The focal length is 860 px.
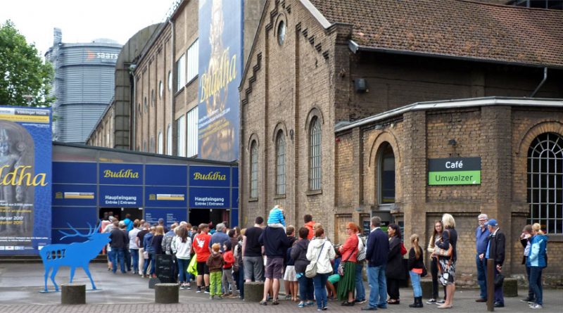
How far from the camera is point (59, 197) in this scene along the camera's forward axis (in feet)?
122

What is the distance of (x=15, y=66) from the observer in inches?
2201

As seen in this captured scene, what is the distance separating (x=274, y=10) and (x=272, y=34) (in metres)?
0.99

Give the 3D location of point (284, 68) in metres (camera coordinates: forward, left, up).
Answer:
(31.61, -0.12, 3.25)

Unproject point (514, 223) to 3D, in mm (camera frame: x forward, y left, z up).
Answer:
(20641, -5608, -1612)

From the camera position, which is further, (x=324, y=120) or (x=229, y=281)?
(x=324, y=120)

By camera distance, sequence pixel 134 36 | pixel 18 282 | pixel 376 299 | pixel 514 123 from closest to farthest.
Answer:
pixel 376 299
pixel 514 123
pixel 18 282
pixel 134 36

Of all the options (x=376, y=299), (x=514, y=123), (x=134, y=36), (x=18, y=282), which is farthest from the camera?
(x=134, y=36)

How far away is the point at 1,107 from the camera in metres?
34.4

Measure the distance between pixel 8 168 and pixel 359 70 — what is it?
1566cm

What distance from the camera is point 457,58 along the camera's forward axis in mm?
26609

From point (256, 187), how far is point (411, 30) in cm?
1096

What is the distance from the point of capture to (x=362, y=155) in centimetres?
2452

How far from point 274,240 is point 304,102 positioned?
1227 centimetres

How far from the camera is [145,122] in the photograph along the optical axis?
6638cm

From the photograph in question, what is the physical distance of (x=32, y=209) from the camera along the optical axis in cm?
3459

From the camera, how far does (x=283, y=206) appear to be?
3155 cm

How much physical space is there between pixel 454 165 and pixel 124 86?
182 ft

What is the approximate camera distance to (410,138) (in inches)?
851

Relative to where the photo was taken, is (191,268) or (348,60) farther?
(348,60)

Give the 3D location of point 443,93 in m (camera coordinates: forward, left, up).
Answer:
(27.66, -5.22, 2.05)

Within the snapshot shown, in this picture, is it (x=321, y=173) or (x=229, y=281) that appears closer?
(x=229, y=281)

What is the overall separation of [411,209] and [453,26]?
973 cm
